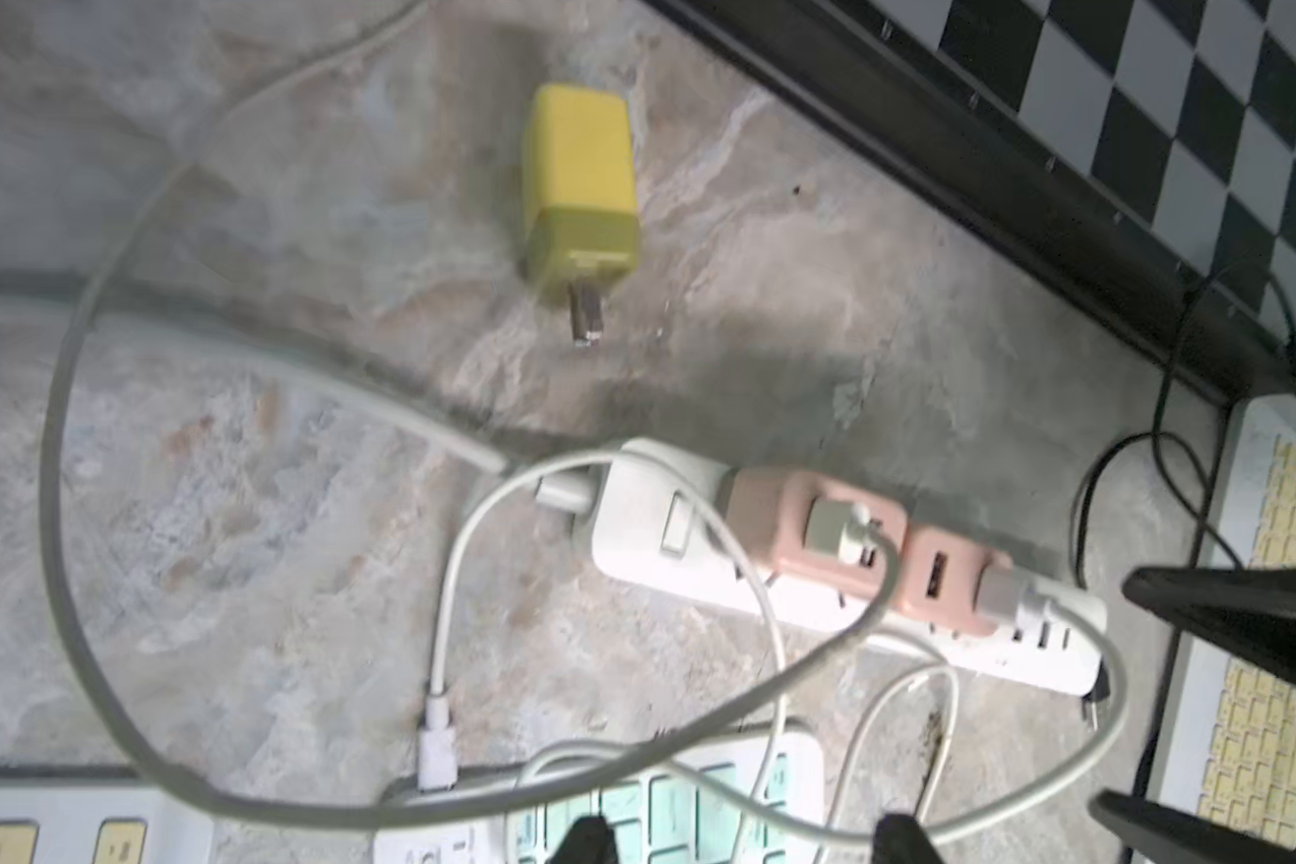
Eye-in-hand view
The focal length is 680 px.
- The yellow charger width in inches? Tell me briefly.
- Somewhere near 1.2 inches.
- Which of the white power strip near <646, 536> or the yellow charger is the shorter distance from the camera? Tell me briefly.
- The yellow charger, by the look of it.
